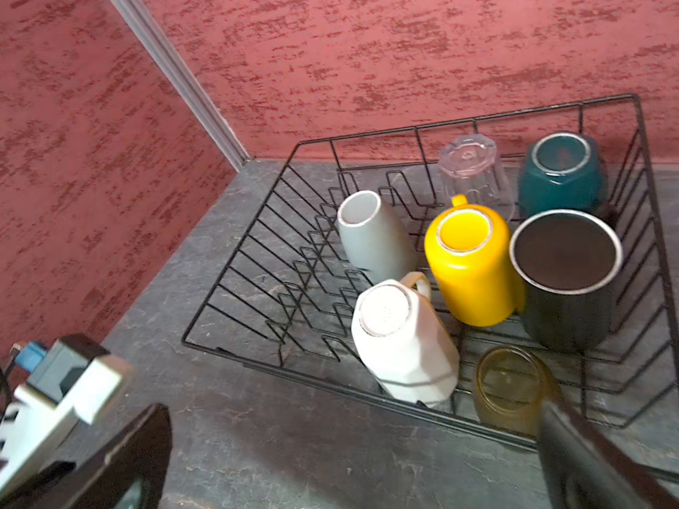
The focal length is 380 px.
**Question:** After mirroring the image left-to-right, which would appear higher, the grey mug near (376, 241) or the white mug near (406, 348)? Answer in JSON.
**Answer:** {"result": "the grey mug"}

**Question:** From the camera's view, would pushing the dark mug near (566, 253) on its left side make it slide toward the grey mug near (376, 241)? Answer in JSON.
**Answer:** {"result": "no"}

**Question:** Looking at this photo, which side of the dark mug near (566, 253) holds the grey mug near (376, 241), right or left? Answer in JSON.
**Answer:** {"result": "left"}

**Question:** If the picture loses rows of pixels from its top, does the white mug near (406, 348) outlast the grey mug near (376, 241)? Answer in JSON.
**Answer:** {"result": "yes"}

